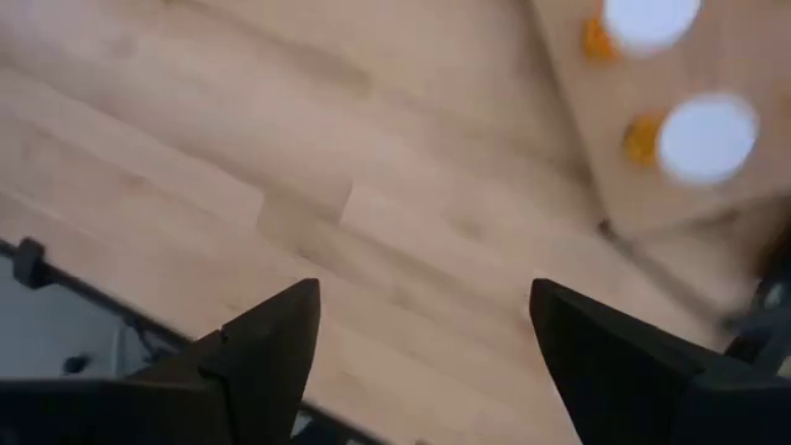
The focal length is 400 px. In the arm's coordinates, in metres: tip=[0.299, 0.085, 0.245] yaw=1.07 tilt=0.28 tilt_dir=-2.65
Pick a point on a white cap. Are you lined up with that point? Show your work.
White cap: at (710, 127)
Going straight down, the gripper lands at: (471, 188)
Offset right in the image ≈ 0.128 m
Offset up in the image ≈ 0.047 m
Image right, in the arm's axes = (cos(yaw), sin(yaw)) = (cos(1.07), sin(1.07)) = (0.480, 0.877)
Image up, in the arm's axes = (-sin(yaw), cos(yaw)) = (-0.877, 0.480)
Move = offset right × image right + offset up × image up = 0.128 × (0.480, 0.877) + 0.047 × (-0.877, 0.480) = (0.020, 0.135) m
Goal = tip + move = (0.299, 0.085) + (0.020, 0.135) = (0.319, 0.220) m
Length of the move = √(0.020² + 0.135²) = 0.136 m
Lined up (within 0.02 m)? 0.136 ≥ 0.02, so no
